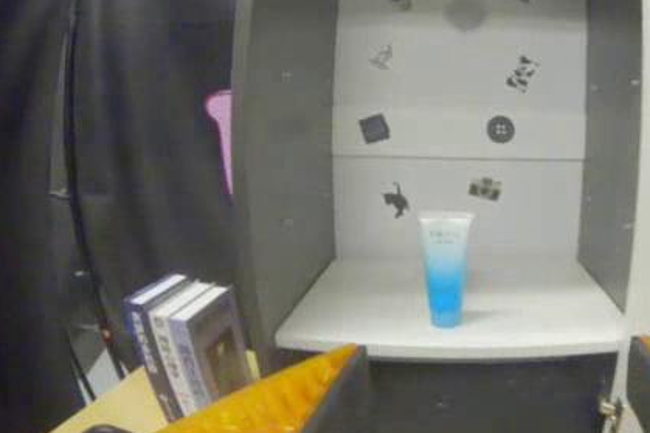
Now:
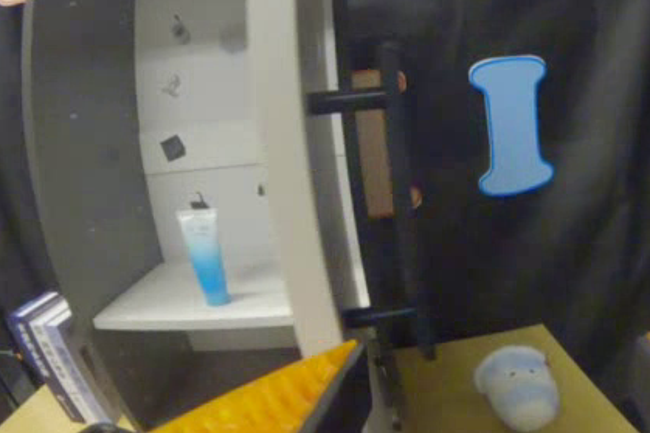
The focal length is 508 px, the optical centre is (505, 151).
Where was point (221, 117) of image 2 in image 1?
[439, 100]
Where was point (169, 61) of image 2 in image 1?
[382, 28]
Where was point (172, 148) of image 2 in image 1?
[373, 128]
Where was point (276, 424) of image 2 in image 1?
on the gripper
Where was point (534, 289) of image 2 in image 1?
out of view
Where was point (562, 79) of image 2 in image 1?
out of view
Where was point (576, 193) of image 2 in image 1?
out of view
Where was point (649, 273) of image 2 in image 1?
out of view
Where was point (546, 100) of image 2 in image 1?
out of view
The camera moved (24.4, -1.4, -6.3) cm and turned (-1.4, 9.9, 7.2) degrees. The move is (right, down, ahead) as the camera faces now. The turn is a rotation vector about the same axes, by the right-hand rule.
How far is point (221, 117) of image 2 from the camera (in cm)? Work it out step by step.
Same point in image 1: (439, 100)
Lens distortion: too large to triangulate
Depth by eye ≈ 73.7 cm
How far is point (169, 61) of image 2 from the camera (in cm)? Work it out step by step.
Same point in image 1: (382, 28)
Lens distortion: too large to triangulate
Depth by eye ≈ 70.4 cm
